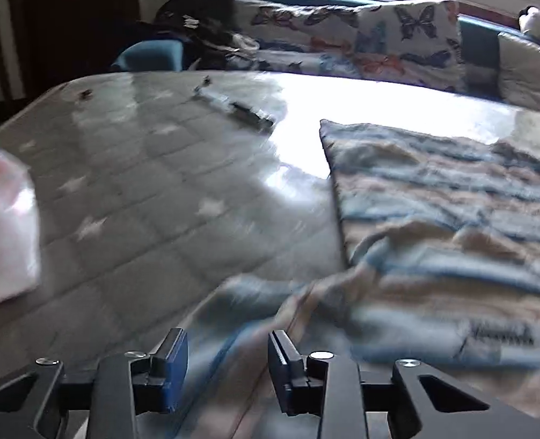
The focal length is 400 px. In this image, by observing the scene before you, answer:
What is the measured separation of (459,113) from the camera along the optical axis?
494 mm

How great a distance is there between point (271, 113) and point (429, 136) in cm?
17.6

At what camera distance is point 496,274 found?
231 millimetres

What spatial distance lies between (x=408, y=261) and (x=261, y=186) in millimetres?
128

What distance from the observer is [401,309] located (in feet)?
0.671

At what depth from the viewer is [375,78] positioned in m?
1.710

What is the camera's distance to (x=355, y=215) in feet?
0.901

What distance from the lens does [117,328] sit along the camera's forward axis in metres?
0.191

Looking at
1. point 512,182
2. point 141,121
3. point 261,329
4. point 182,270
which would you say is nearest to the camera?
point 261,329

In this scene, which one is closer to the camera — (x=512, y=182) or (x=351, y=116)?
(x=512, y=182)

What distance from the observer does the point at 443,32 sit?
5.544 ft

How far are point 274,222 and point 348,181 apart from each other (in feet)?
0.259

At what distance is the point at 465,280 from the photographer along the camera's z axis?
0.223 m

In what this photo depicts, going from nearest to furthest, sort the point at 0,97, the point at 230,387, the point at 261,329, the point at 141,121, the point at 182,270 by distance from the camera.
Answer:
1. the point at 230,387
2. the point at 261,329
3. the point at 182,270
4. the point at 141,121
5. the point at 0,97

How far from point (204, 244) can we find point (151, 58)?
4.060 ft

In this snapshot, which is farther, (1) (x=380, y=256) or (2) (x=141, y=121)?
(2) (x=141, y=121)

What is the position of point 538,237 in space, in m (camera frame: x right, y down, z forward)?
(0.223, 0.011, 0.275)

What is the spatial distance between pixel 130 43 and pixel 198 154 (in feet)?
4.818

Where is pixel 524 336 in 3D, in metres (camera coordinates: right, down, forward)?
(0.149, 0.064, 0.189)

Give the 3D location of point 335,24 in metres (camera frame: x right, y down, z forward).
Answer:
(0.326, -0.913, 1.708)

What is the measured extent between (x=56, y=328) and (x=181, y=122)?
0.277m

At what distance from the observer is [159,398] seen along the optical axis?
0.320 feet
